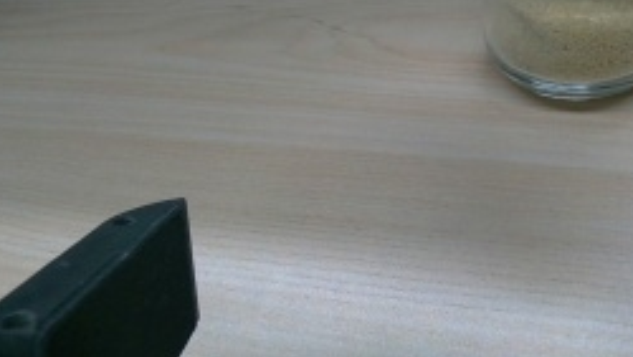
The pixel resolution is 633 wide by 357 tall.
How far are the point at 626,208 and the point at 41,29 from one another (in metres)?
0.314

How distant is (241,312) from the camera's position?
0.169 m

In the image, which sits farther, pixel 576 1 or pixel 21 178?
pixel 21 178

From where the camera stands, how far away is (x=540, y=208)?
168 millimetres

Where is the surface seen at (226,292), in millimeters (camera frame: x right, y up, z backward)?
(-27, -35, -176)

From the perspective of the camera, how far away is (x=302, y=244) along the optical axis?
0.596 ft

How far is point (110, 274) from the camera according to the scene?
0.236 feet

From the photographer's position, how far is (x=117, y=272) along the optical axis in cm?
7.3

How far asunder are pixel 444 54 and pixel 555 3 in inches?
2.55

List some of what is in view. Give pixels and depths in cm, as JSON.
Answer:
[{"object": "pale matt wooden table", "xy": [279, 130], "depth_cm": 22.4}]

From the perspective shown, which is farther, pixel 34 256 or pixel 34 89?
pixel 34 89

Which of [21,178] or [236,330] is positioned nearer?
[236,330]

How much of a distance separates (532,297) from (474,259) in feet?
0.068

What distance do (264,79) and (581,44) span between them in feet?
0.438

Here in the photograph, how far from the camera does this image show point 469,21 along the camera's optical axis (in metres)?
0.247

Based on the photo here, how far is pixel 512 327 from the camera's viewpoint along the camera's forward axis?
14.4cm

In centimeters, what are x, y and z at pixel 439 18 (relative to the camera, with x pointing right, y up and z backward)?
(5.8, 7.5, -25.4)

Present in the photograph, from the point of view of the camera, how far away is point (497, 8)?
19.4cm
